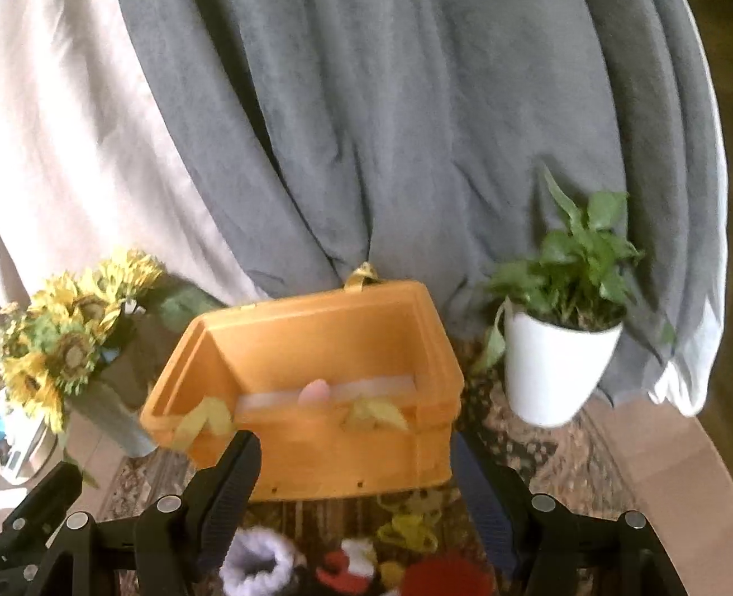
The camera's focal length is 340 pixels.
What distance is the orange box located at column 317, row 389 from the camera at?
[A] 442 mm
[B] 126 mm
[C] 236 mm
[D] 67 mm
A
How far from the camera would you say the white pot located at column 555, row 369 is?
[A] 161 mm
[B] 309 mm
B
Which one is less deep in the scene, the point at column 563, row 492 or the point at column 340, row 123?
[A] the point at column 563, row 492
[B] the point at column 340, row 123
A
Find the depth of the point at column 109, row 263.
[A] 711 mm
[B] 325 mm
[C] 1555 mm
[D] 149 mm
B
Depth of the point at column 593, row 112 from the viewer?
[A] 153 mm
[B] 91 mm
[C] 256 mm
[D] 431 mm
C
